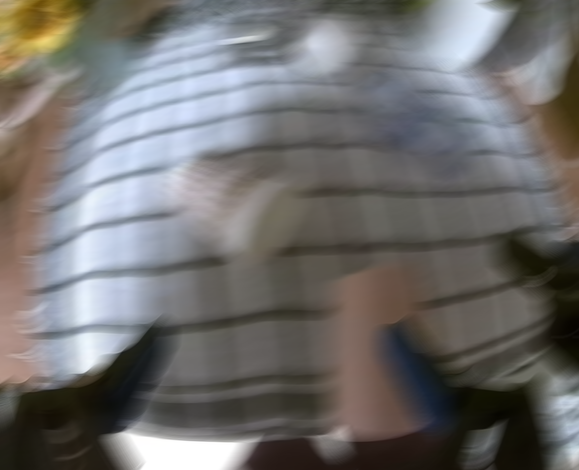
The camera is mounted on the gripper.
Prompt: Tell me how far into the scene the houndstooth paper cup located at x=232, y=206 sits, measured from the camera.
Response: 6.3 inches

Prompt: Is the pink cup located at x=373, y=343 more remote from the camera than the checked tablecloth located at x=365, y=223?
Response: No

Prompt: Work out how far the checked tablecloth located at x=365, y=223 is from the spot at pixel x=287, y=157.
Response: 3.8 inches

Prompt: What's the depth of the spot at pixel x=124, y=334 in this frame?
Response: 7.7 inches

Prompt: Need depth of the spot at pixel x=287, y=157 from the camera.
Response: 9.6 inches

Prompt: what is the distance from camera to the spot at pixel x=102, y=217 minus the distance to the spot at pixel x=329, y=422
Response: 2.3 inches

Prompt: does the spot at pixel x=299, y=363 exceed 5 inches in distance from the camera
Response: Yes

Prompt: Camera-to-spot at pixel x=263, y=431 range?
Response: 6.8 inches

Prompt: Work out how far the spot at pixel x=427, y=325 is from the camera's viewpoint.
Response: 7.6 inches

